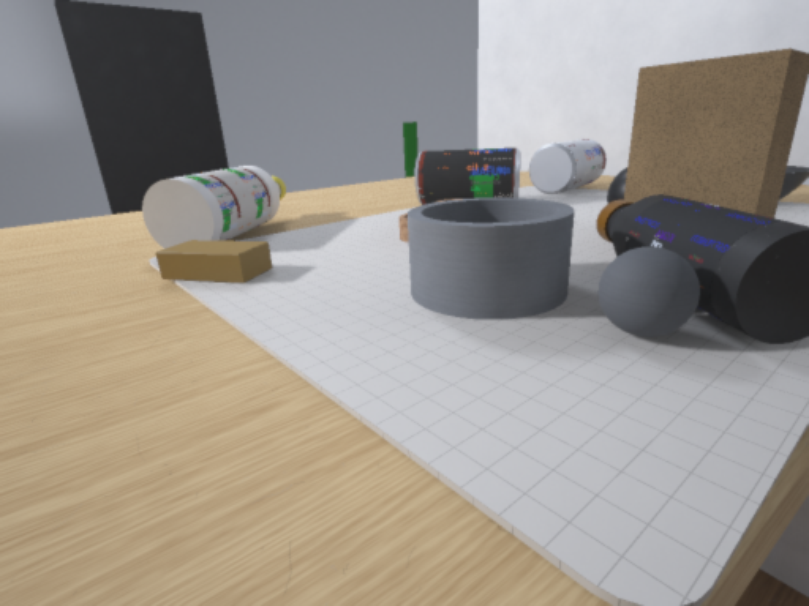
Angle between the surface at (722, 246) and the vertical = 36 deg
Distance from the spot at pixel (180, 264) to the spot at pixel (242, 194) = 13.1 cm
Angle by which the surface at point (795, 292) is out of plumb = 0 deg
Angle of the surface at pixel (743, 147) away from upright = 0 deg
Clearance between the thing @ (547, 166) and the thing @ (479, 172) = 5.7 cm
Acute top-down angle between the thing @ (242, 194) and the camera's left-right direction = 81 deg
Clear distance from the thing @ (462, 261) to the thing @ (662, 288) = 2.5 cm
